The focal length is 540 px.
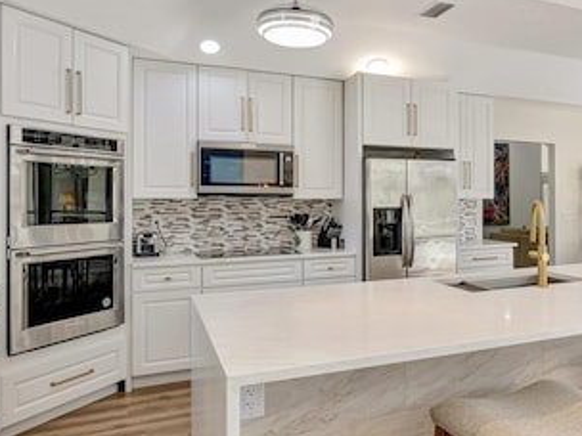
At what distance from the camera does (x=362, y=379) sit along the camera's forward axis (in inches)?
71.4

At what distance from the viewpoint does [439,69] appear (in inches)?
180

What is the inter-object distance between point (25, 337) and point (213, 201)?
1784 mm

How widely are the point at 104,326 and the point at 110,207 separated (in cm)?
76

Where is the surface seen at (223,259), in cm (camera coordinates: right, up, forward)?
(-46, -30, 422)

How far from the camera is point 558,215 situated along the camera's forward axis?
575 cm

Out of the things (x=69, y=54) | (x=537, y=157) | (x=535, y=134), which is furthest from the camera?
(x=537, y=157)

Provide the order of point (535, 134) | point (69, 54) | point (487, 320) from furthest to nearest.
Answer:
point (535, 134), point (69, 54), point (487, 320)

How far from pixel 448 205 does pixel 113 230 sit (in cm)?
259

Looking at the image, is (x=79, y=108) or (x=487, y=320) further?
(x=79, y=108)

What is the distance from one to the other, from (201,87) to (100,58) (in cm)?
83

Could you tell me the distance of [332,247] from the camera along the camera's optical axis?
4.67 metres

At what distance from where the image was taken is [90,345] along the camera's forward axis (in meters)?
3.78

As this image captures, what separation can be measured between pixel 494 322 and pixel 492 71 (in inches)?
148

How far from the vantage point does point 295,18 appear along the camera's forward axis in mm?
2752

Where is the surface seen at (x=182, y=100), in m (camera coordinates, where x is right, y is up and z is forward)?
(-0.77, 0.90, 4.34)

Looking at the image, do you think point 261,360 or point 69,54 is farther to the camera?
point 69,54

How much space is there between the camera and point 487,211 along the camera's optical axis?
6904 mm

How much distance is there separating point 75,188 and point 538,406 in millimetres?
2974

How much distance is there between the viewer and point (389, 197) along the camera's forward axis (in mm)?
4385

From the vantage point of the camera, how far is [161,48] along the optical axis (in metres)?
4.04

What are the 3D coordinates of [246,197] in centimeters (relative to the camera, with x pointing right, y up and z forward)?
(-34, 18, 475)

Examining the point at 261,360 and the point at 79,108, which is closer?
the point at 261,360
